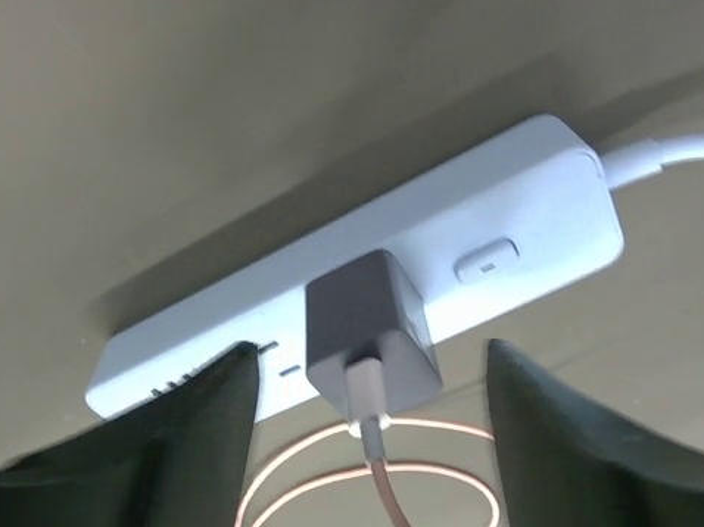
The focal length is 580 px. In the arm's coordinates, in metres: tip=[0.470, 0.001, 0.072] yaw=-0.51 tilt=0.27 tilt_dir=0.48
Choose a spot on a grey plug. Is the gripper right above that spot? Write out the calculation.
Grey plug: pixel (367, 329)
Where the gripper would land: (370, 354)
Gap right in the image ≈ -0.001 m
Gap up in the image ≈ 0.013 m
Image right, in the arm's axes = (cos(yaw), sin(yaw)) = (cos(-0.51), sin(-0.51)) = (0.873, -0.488)
Image up, in the arm's axes = (-sin(yaw), cos(yaw)) = (0.488, 0.873)
Move = gap right × image right + gap up × image up = -0.001 × (0.873, -0.488) + 0.013 × (0.488, 0.873) = (0.005, 0.012) m
Goal = tip + move = (0.470, 0.001) + (0.005, 0.012) = (0.475, 0.013) m
Distance to move = √(0.005² + 0.012²) = 0.013 m
Lined up (within 0.02 m)? 0.013 < 0.02, so yes
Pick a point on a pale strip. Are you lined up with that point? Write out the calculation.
Pale strip: pixel (522, 221)
Where the gripper would land: (370, 354)
Gap right in the image ≈ 0.045 m
Gap up in the image ≈ 0.023 m
Image right, in the arm's axes = (cos(yaw), sin(yaw)) = (cos(-0.51), sin(-0.51)) = (0.873, -0.488)
Image up, in the arm's axes = (-sin(yaw), cos(yaw)) = (0.488, 0.873)
Move = gap right × image right + gap up × image up = 0.045 × (0.873, -0.488) + 0.023 × (0.488, 0.873) = (0.051, -0.002) m
Goal = tip + move = (0.470, 0.001) + (0.051, -0.002) = (0.521, -0.001) m
Distance to move = √(0.051² + (-0.002)²) = 0.051 m
Lined up (within 0.02 m)? 0.051 ≥ 0.02, so no
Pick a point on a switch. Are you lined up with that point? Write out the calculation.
Switch: pixel (485, 259)
Where the gripper would land: (370, 354)
Gap right in the image ≈ 0.036 m
Gap up in the image ≈ 0.011 m
Image right, in the arm's axes = (cos(yaw), sin(yaw)) = (cos(-0.51), sin(-0.51)) = (0.873, -0.488)
Image up, in the arm's axes = (-sin(yaw), cos(yaw)) = (0.488, 0.873)
Move = gap right × image right + gap up × image up = 0.036 × (0.873, -0.488) + 0.011 × (0.488, 0.873) = (0.037, -0.008) m
Goal = tip + move = (0.470, 0.001) + (0.037, -0.008) = (0.507, -0.007) m
Distance to move = √(0.037² + (-0.008)²) = 0.038 m
Lined up (within 0.02 m)? 0.038 ≥ 0.02, so no
